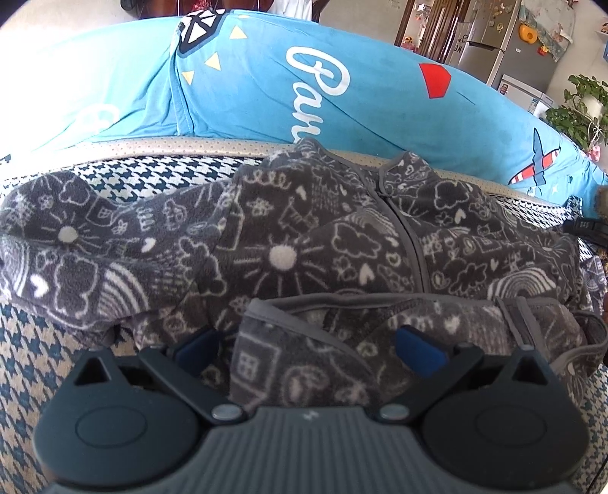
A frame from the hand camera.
Question: how far away is the surface at (437,184) from the turquoise printed cushion at (247,83)
Measure in inches.
Answer: Approx. 9.7 inches

Question: Which is the far one, the surface at (452,315) or the surface at (363,133)?
Answer: The surface at (363,133)

Question: Camera-to-surface at (437,184) range, in inches?
Answer: Approx. 10.6 inches

